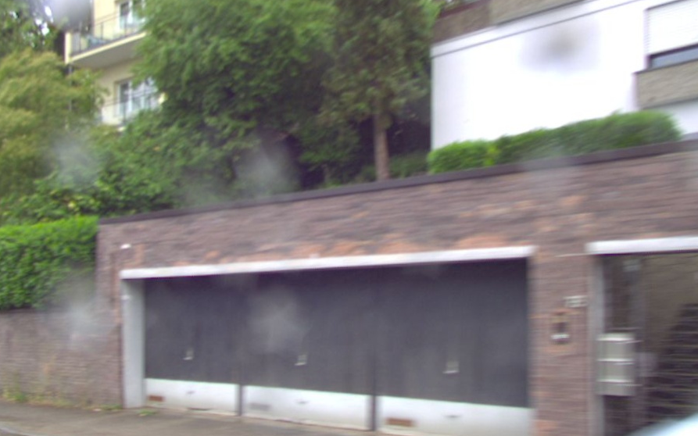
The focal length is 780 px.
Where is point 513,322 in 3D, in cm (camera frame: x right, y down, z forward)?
(200, 126, 973)

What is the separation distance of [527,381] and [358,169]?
53.4ft

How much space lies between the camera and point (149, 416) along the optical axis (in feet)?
43.7

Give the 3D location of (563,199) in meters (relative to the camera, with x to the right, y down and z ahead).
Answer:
(2.35, -0.18, 8.99)

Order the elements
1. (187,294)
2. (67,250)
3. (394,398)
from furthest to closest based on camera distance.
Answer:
(67,250), (187,294), (394,398)

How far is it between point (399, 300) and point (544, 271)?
2333mm

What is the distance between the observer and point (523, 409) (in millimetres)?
9545

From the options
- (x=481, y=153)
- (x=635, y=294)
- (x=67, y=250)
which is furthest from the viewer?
(x=481, y=153)

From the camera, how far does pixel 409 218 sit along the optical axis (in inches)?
400

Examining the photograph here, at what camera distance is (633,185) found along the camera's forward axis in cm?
859

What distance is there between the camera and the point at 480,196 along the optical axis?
9.61 m

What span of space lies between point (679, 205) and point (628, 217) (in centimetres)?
50

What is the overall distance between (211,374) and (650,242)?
7.23 m

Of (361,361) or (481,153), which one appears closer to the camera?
(361,361)

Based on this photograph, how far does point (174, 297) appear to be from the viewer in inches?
529

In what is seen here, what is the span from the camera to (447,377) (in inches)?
398

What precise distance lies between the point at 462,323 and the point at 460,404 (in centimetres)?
101

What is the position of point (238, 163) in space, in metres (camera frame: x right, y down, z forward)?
(-3.06, -1.45, 21.56)

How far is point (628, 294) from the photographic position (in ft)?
31.7

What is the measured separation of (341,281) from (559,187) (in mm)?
3539

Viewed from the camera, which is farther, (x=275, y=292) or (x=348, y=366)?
(x=275, y=292)

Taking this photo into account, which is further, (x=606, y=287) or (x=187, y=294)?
(x=187, y=294)

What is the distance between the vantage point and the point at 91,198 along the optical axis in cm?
1793
